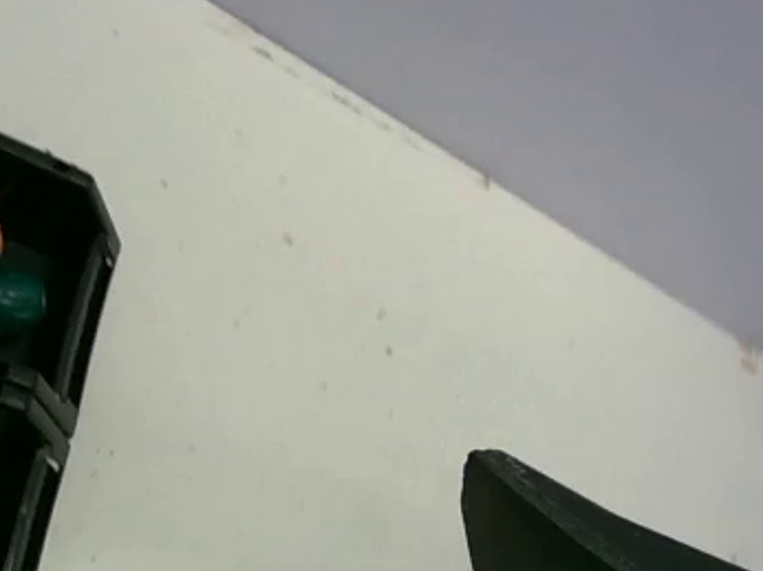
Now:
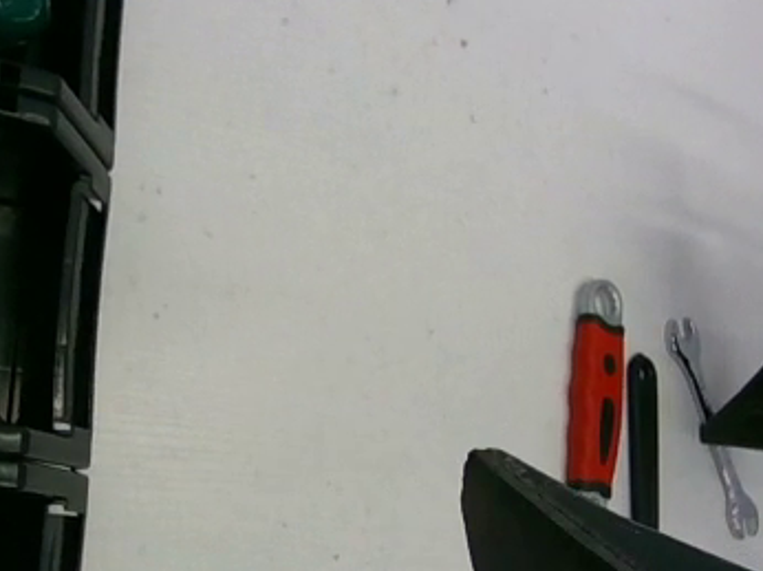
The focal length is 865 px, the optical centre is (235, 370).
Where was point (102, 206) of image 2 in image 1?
[59, 467]
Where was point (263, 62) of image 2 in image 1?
[215, 356]
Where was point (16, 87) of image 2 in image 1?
[3, 378]
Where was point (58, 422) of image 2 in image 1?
out of view
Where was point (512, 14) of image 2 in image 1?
[434, 331]
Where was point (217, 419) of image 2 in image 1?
out of view
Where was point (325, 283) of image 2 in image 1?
[244, 544]
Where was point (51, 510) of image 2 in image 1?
out of view
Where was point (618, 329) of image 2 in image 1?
out of view
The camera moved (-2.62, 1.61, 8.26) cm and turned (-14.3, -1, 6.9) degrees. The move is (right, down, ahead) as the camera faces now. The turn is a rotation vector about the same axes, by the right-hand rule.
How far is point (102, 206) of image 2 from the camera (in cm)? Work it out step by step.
In image 1: (59, 467)
Lens distortion: small
With the camera's turn undone = (59, 467) rotated by (14.3, 1, -6.9) degrees = (74, 270)
Disparity in y = 270 - 206 = 64 px
Pixels from centre = 270 - 370 = -100 px
Depth = (focal length × move down - pixels from centre × move ahead) / disparity = (865 × 1.61 - (-100) × 8.26) / 64 = (1392.65 - (-826)) / 64 = 2218.65 / 64 = 34.7 cm
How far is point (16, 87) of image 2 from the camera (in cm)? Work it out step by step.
In image 1: (3, 378)
Lens distortion: small
With the camera's turn undone = (3, 378) rotated by (14.3, 1, -6.9) degrees = (3, 187)
Disparity in y = 187 - 87 = 100 px
Pixels from centre = 187 - 370 = -183 px
Depth = (focal length × move down - pixels from centre × move ahead) / disparity = (865 × 1.61 - (-183) × 8.26) / 100 = (1392.65 - (-1511.58)) / 100 = 2904.23 / 100 = 29.0 cm
